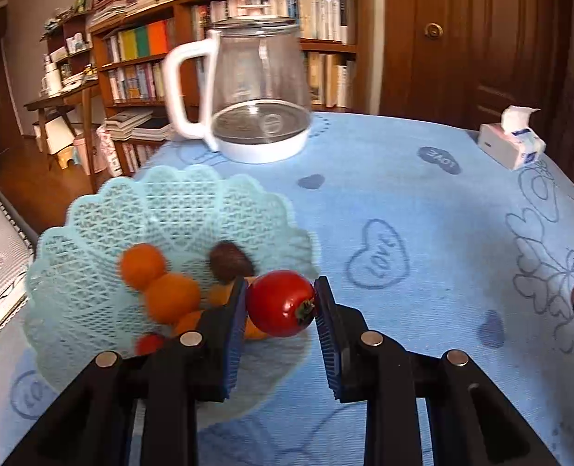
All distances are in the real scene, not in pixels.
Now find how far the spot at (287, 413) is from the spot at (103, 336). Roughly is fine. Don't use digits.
Fourteen centimetres.
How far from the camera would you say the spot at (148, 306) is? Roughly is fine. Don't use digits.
Seventeen centimetres.
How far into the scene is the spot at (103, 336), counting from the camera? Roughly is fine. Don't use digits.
Seventeen centimetres.
